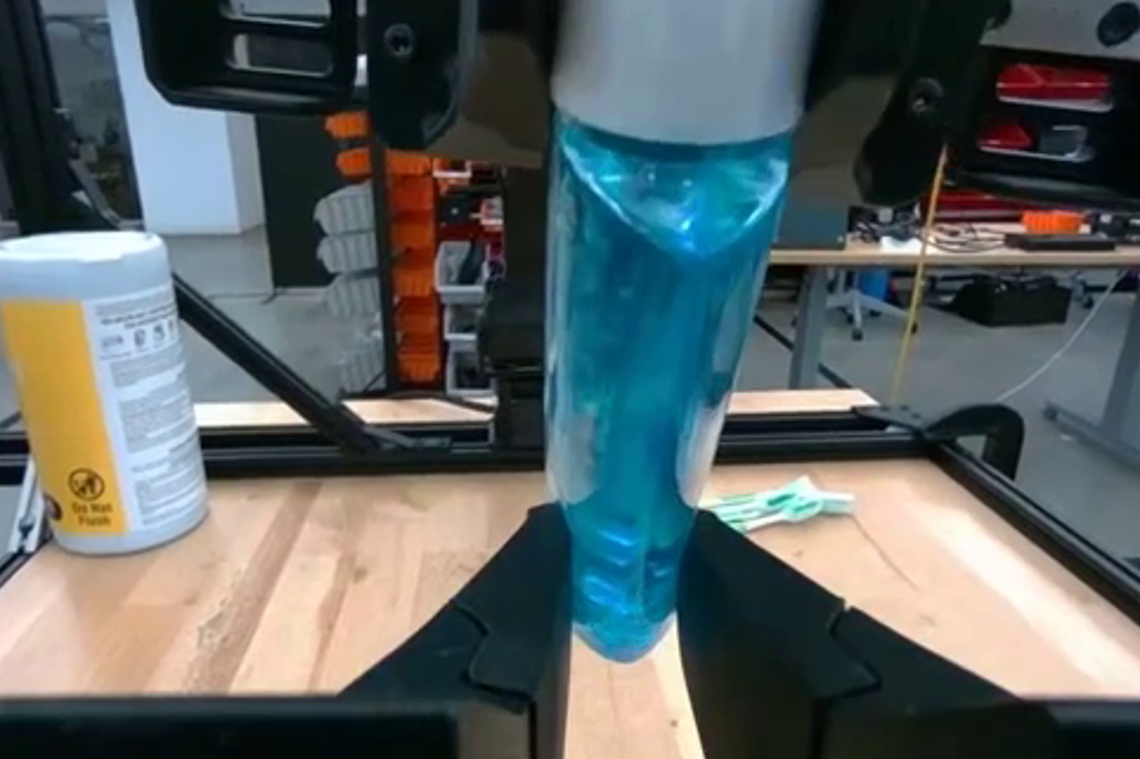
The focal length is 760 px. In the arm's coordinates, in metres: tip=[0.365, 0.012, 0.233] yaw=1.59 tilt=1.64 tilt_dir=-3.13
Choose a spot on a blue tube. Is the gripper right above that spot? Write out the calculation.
Blue tube: at (642, 384)
Going straight down, the gripper lands: below the image
Gap right in the image ≈ 0.000 m
Gap up in the image ≈ -0.023 m (measured in the arm's xy plane; from this camera angle, the point appears above the landing spot)
Image right, in the arm's axes = (cos(yaw), sin(yaw)) = (cos(1.59), sin(1.59)) = (-0.019, 1.000)
Image up, in the arm's axes = (-sin(yaw), cos(yaw)) = (-1.000, -0.019)
Move = gap right × image right + gap up × image up = 0.000 × (-0.019, 1.000) + (-0.023) × (-1.000, -0.019) = (0.023, 0.000) m
New position = tip + move = (0.365, 0.012) + (0.023, 0.000) = (0.388, 0.012) m
Length of the move = √(0.023² + 0.000²) = 0.023 m
Lined up (within 0.02 m)? 0.023 ≥ 0.02, so no
